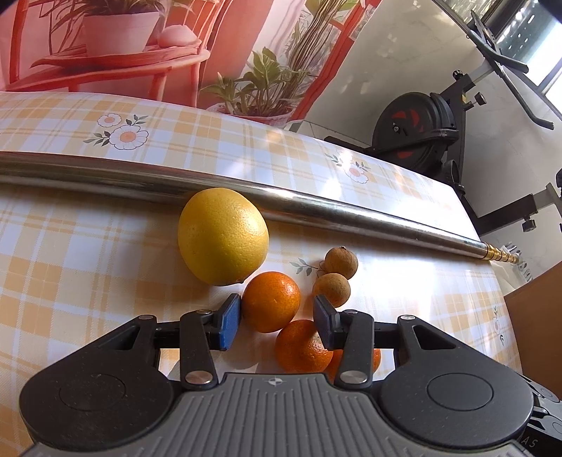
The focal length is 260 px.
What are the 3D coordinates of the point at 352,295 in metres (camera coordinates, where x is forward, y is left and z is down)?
(0.215, -0.066, 0.049)

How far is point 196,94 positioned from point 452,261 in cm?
62.3

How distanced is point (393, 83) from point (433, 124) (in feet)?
1.343

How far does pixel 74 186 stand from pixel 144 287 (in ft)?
0.308

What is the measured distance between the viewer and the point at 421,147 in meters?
0.955

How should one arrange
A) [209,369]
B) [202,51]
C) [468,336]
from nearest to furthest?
[209,369] → [468,336] → [202,51]

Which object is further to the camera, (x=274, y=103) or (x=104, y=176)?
(x=274, y=103)

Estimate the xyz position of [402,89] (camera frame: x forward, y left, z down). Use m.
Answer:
(1.140, -0.686, -0.807)

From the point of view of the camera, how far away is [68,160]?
14.2 centimetres

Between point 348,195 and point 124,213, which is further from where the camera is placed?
point 348,195

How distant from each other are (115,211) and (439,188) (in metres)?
0.528

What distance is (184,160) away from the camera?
0.728 ft

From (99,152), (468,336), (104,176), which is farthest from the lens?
(468,336)

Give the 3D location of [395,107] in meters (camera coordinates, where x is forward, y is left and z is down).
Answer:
(1.103, -0.600, -0.653)

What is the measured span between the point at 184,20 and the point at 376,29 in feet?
3.244

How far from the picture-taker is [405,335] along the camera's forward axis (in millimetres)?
78

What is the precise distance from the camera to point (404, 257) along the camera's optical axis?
27.0 cm

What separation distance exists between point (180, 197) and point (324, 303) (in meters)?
0.123

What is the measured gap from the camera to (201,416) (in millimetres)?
47

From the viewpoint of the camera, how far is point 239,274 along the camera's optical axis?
148mm

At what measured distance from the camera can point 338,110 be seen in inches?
50.13

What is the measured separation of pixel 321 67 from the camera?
691mm

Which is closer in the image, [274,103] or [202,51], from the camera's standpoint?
[202,51]
